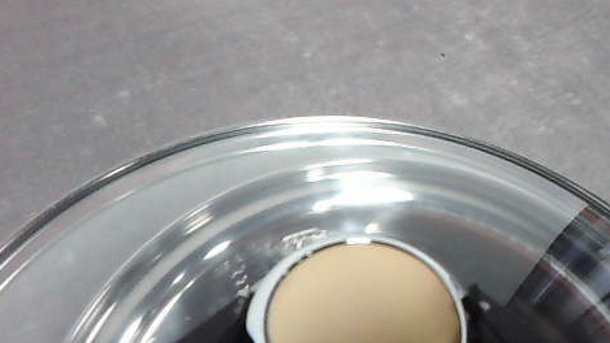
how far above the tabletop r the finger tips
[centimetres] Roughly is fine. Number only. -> 22
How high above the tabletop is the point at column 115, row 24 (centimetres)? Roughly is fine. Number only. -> 0
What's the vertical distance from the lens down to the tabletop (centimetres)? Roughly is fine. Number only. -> 35
